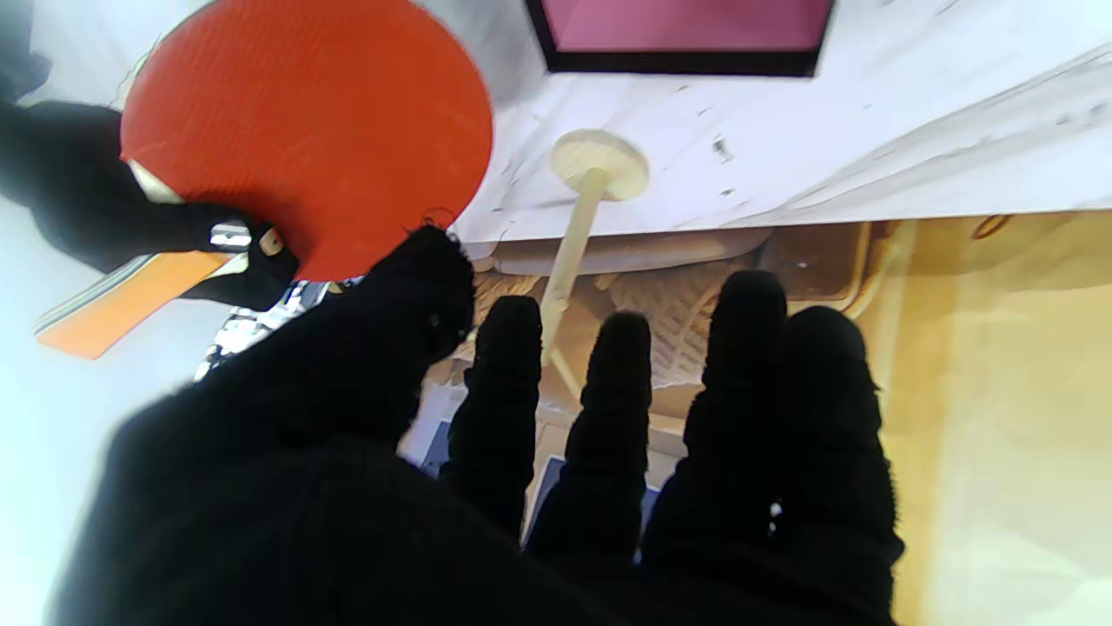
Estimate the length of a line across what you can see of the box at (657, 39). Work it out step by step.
True size: about 12.9 cm
Endpoints: (538, 39), (824, 39)
Size in pixels = 824 - 538 = 286 px
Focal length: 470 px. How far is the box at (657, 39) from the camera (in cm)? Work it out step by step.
Depth = focal length * true size / size in pixels = 470 * 12.9 / 286 = 21.2 cm
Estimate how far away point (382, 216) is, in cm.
25.9
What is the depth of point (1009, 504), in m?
0.329
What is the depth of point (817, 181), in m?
0.370
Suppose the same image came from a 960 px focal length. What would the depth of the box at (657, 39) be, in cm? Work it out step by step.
Depth = focal length * true size / size in pixels = 960 * 12.9 / 286 = 43.3 cm
